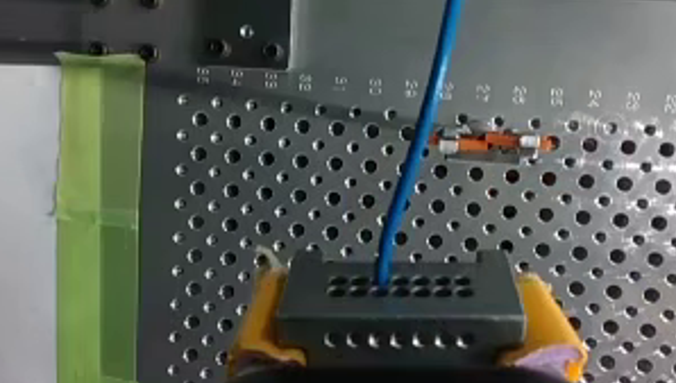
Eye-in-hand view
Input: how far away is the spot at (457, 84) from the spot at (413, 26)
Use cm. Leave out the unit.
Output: 4
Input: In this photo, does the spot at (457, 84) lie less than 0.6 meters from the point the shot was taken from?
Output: yes
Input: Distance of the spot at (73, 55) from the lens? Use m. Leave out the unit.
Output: 0.41
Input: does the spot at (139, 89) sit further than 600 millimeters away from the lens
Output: no
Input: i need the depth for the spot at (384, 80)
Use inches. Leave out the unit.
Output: 15
